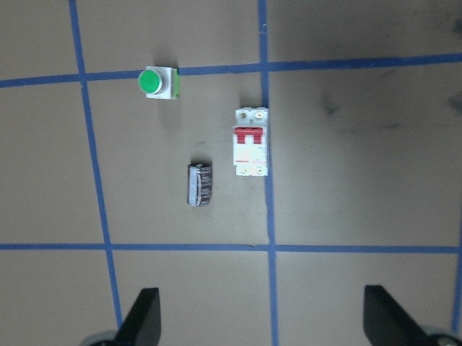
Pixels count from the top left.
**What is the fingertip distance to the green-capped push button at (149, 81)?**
10.9 inches

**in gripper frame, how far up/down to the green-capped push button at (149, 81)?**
up by 5.4 inches

